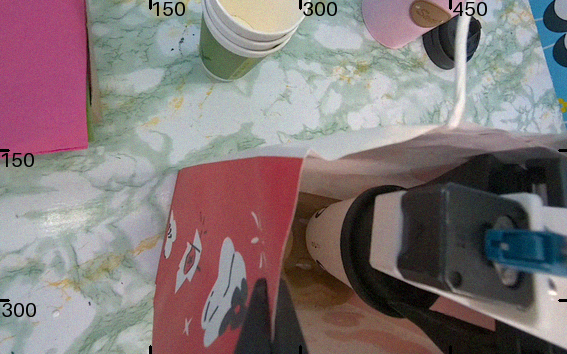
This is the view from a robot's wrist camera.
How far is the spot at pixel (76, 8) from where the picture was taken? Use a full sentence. The spot at pixel (76, 8) sits 23.7 cm from the camera.
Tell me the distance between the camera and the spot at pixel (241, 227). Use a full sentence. From where the picture was taken, the spot at pixel (241, 227) is about 12.0 cm away.
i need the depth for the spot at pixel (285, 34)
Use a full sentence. From the look of it, the spot at pixel (285, 34) is 22.2 cm from the camera.
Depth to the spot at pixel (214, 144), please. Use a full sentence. Relative to the camera, the spot at pixel (214, 144) sits at a depth of 33.5 cm.
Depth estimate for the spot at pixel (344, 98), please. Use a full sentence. The z-distance from the camera to the spot at pixel (344, 98) is 41.8 cm.
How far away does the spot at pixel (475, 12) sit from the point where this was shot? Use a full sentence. Seen from the camera, the spot at pixel (475, 12) lies at a depth of 57.0 cm.
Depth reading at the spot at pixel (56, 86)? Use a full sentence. The depth at the spot at pixel (56, 86) is 22.1 cm.
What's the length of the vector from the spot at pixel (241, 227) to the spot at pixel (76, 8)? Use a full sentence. The Euclidean distance from the spot at pixel (241, 227) to the spot at pixel (76, 8) measures 26.9 cm.
